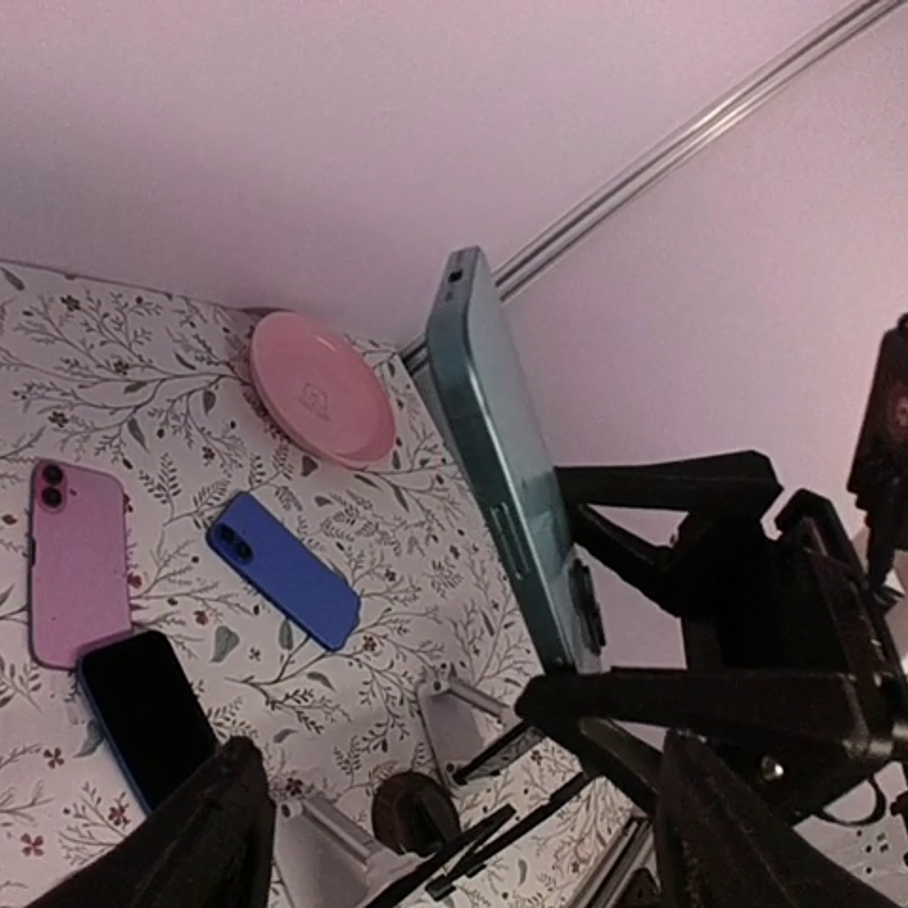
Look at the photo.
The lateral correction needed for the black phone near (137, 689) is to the left.
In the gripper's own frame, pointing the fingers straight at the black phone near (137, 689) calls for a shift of 19.9 cm left and 19.4 cm down.
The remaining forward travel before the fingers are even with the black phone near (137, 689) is 18.1 cm.
